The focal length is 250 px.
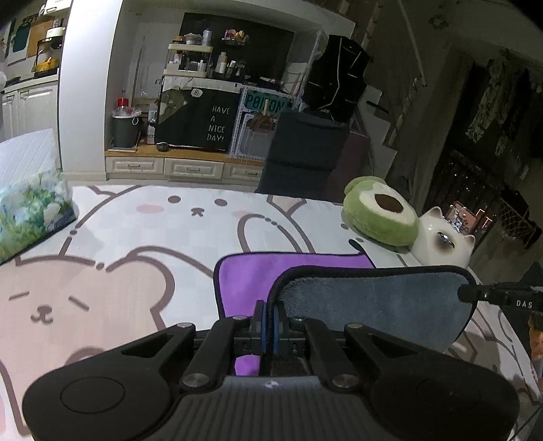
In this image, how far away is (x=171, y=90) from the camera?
4.931ft

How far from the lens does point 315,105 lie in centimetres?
170.6

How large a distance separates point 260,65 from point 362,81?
866 millimetres

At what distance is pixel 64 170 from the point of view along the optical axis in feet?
4.977

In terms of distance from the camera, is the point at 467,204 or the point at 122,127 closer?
the point at 122,127

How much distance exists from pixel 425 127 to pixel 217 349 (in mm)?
3301

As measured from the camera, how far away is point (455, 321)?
0.232m

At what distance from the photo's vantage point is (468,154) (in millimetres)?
2028

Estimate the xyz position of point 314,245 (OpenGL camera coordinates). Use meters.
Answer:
(0.078, 0.005, -0.443)

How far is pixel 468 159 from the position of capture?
6.720ft

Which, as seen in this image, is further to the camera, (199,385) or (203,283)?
(203,283)

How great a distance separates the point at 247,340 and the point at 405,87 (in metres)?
2.550

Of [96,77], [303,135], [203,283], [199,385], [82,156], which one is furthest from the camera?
[82,156]

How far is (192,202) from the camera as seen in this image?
443mm

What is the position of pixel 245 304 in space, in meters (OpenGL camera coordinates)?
(-0.030, -0.068, -0.303)

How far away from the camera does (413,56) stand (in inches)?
60.14

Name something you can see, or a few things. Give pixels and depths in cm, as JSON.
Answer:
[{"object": "dark grey waste bin", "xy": [126, 131], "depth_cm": 156.6}, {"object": "green avocado-shaped plush cushion", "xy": [380, 215], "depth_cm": 46.2}]

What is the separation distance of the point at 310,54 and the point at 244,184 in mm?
1212
